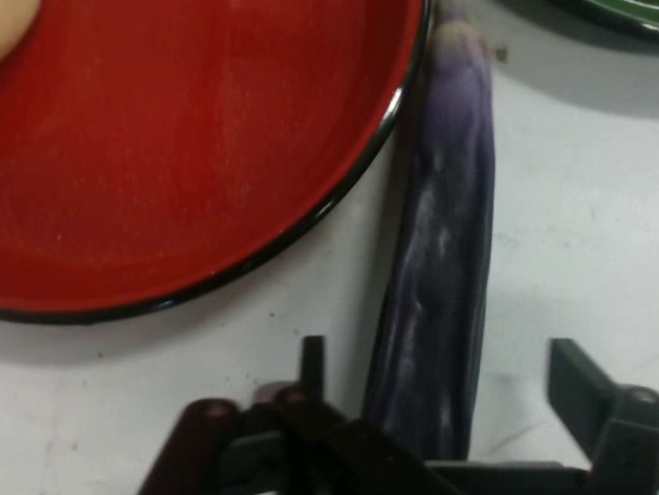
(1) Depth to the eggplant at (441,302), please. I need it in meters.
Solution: 0.205
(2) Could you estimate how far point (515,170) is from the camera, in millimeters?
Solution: 239
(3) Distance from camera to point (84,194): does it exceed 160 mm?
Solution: Yes.
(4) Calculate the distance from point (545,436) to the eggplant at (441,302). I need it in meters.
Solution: 0.059
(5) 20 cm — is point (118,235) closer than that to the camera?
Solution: No.
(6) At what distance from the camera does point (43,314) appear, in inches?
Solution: 8.1
